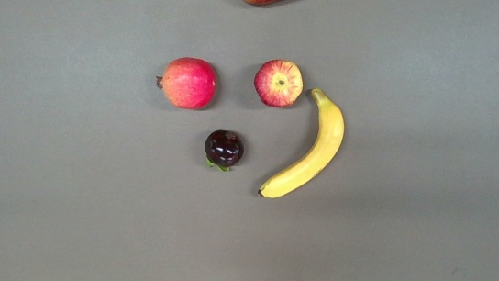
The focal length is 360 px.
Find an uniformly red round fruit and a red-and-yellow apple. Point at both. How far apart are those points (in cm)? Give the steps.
Uniformly red round fruit: at (188, 79), depth ≈ 50.4 cm
Red-and-yellow apple: at (278, 79), depth ≈ 50.5 cm
Offset across the image ≈ 12.8 cm
Depth offset = 50.5 - 50.4 = 0.1 cm
Straight-line distance = √(offset across the image² + depth offset²) = √(12.8² + 0.1²) = 12.8 cm
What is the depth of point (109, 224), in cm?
63.4
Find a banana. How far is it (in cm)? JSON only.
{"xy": [323, 151], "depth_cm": 55.4}
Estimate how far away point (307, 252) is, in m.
0.638
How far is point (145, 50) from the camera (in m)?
0.560
